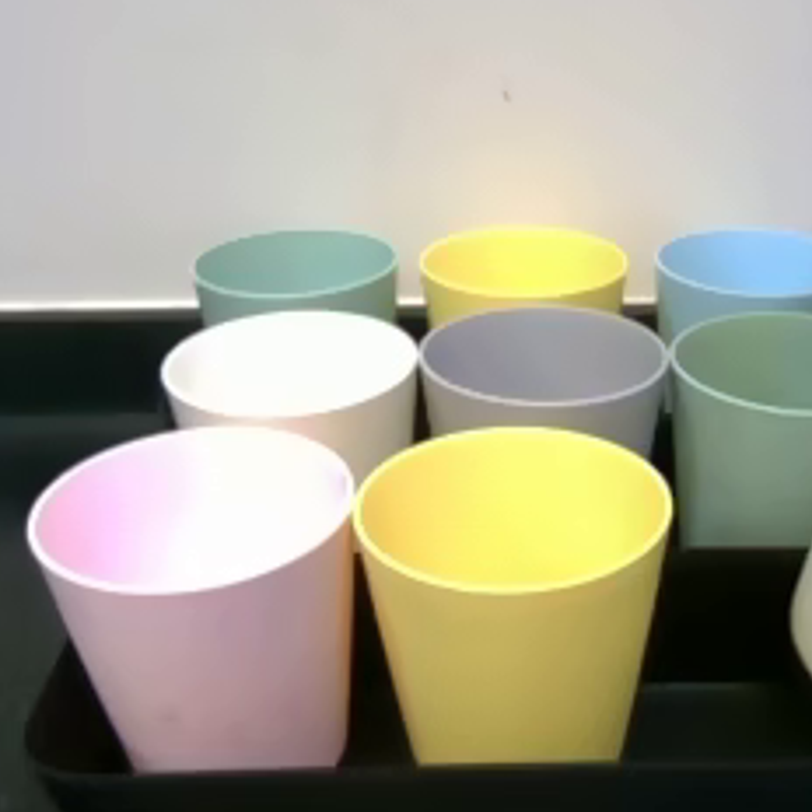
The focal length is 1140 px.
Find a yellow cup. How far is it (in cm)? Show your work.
Position in the image: (509, 512)
Opposite edges: (512, 428), (512, 761)
Size in pixels = 761 - 428 = 333 px
Real size ~ 8.6 cm
Depth = focal length * real size / size in pixels = 1140 * 8.6 / 333 = 29.4 cm
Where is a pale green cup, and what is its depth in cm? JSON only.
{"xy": [775, 369], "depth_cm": 36.8}
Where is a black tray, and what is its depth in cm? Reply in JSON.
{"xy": [757, 789], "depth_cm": 26.6}
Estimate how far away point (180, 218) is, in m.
0.461
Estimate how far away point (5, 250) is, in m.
0.466
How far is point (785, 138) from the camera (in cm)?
45.0
